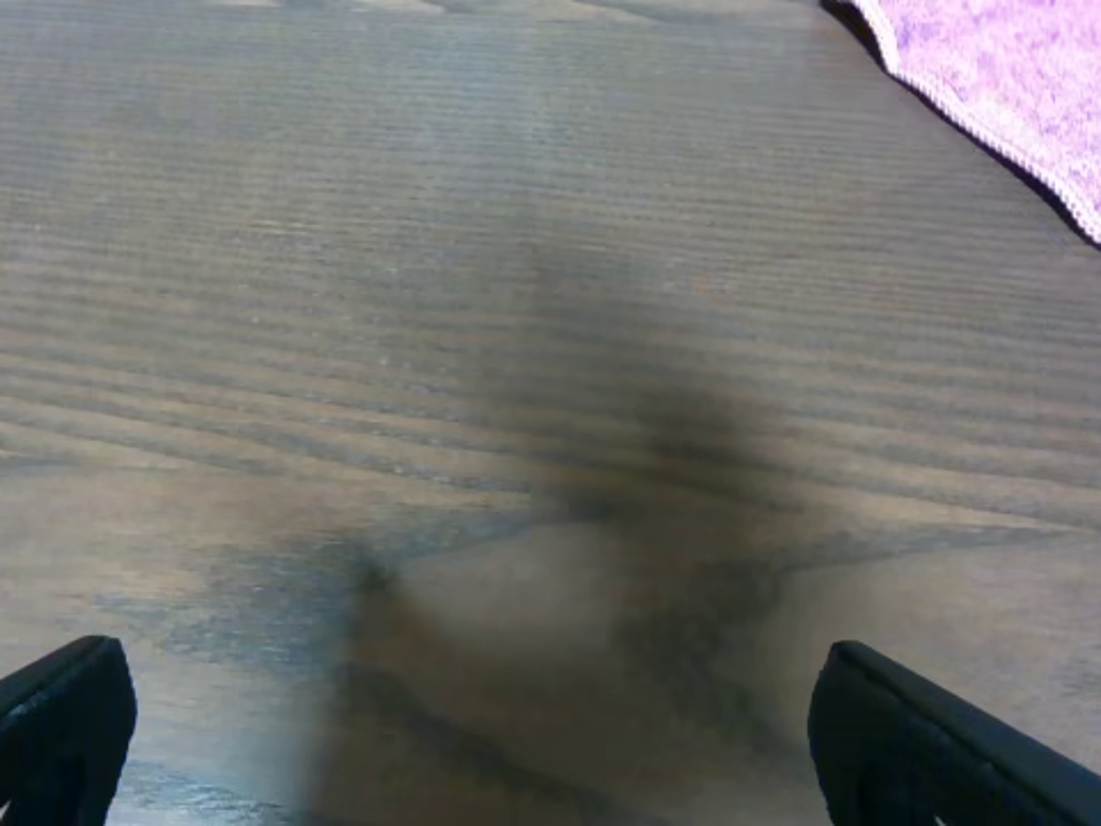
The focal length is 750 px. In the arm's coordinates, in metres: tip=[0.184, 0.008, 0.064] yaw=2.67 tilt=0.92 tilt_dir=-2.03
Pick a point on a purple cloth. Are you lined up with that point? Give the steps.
Purple cloth: pixel (1058, 76)
Going straight down, the gripper lands at: (462, 723)
Error right in the picture ~ 0.196 m
Error up in the picture ~ 0.199 m
Picture right, in the arm's axes = (cos(yaw), sin(yaw)) = (cos(2.67), sin(2.67)) = (-0.891, 0.454)
Picture up, in the arm's axes = (-sin(yaw), cos(yaw)) = (-0.454, -0.891)
Move = error right * picture right + error up * picture up = 0.196 * (-0.891, 0.454) + 0.199 * (-0.454, -0.891) = (-0.265, -0.088) m
New position = tip + move = (0.184, 0.008) + (-0.265, -0.088) = (-0.081, -0.080) m
Length of the move = sqrt((-0.265)**2 + (-0.088)**2) = 0.279 m
Lined up (within 0.02 m)? 0.279 >= 0.02, so no
